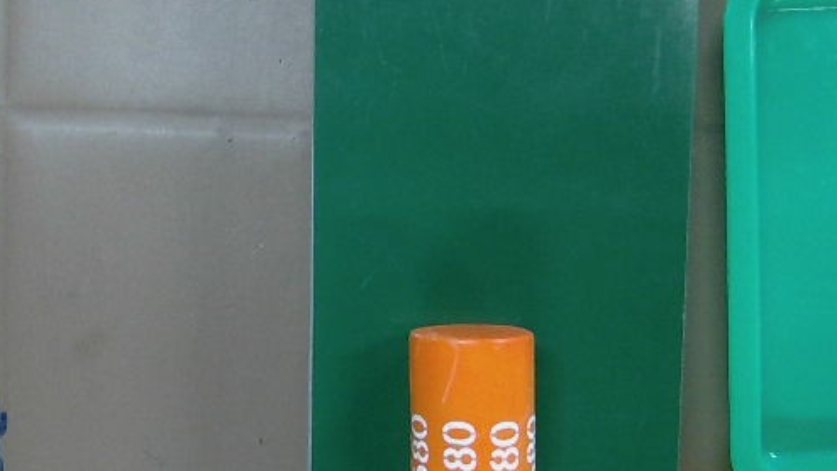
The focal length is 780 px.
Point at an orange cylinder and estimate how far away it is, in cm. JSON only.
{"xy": [471, 370], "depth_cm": 27.1}
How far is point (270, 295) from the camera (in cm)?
38.0
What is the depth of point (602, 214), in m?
0.307
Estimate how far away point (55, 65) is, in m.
0.373
